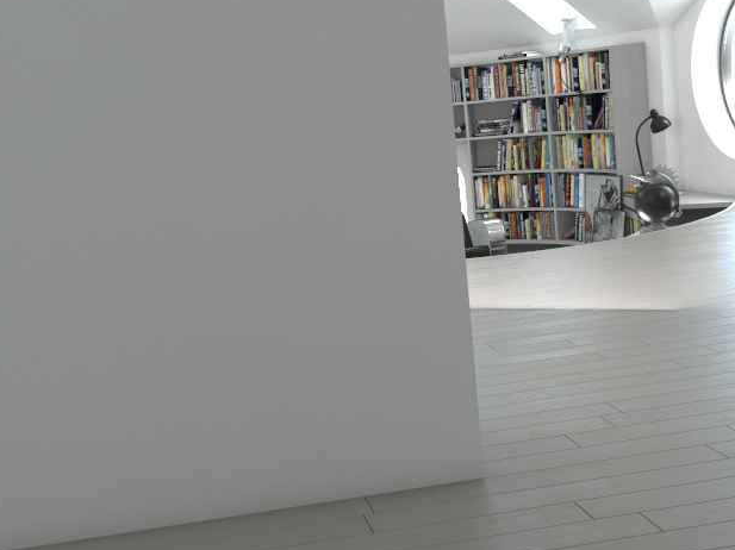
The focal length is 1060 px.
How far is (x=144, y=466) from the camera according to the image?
9.75 ft

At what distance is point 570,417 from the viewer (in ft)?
12.1

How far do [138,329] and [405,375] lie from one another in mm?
782

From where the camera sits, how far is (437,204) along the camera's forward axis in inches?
120

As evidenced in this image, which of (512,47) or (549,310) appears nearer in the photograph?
(549,310)

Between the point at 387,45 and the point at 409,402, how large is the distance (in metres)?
1.03

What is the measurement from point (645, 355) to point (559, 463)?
127cm

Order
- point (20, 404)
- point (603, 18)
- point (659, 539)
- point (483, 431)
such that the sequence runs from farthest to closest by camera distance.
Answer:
1. point (603, 18)
2. point (483, 431)
3. point (20, 404)
4. point (659, 539)

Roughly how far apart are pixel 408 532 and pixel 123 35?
5.04ft

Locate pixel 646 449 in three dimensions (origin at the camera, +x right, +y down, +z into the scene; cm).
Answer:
(85, 53, 333)

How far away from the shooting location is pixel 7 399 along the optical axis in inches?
113

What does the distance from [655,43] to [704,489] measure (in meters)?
7.43

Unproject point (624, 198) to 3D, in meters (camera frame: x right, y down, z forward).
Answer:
(2.36, -0.71, 9.96)

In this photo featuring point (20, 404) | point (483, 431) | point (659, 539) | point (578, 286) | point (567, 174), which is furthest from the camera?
point (567, 174)

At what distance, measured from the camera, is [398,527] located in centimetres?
288

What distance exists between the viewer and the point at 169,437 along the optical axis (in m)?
2.97

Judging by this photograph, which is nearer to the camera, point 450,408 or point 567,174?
point 450,408

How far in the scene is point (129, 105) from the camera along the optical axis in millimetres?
2816

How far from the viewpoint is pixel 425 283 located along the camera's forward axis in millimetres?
3069

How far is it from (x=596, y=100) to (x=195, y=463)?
8147 mm

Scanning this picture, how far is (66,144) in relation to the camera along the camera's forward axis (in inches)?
110

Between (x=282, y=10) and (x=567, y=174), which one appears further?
(x=567, y=174)

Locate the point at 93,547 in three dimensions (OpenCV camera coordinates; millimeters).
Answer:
(-760, 755, 2905)
